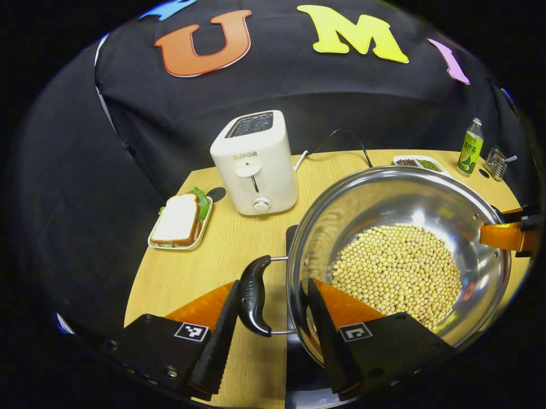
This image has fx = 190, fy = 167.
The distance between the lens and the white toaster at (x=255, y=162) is 10 inches.
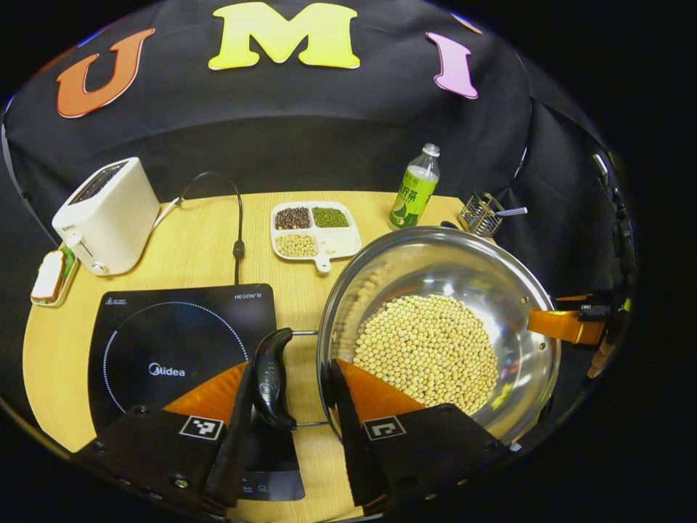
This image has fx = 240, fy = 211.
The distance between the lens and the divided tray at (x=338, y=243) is 15 inches.
